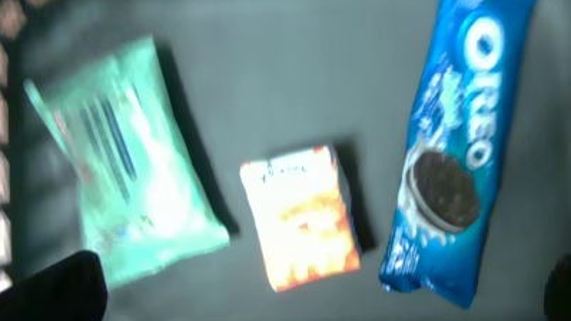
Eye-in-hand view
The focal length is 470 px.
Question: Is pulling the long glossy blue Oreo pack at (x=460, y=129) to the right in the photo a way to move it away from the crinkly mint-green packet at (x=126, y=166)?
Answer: Yes.

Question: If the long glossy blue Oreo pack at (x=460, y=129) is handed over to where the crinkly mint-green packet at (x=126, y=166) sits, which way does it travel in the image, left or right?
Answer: Left.

